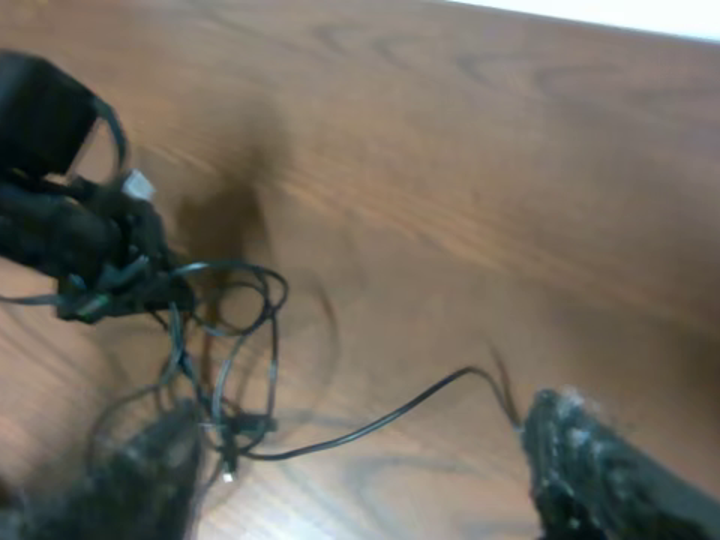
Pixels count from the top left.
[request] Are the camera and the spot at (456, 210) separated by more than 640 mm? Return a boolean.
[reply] false
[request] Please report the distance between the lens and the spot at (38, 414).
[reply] roughly 487 mm
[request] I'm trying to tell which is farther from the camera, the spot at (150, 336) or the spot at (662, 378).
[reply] the spot at (150, 336)
